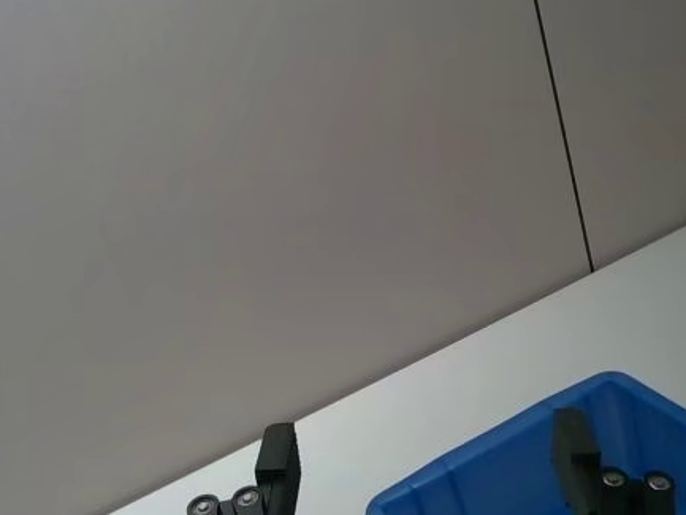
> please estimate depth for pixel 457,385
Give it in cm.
around 54.4 centimeters
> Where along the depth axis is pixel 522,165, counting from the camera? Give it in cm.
around 60.1 centimeters
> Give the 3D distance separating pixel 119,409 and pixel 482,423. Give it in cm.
around 29.2 centimeters
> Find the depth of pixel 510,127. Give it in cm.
around 58.8 centimeters
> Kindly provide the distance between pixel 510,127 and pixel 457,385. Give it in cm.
around 24.9 centimeters
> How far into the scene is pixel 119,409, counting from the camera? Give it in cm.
around 52.5 centimeters
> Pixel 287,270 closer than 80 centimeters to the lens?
yes
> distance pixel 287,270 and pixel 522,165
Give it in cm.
around 25.1 centimeters
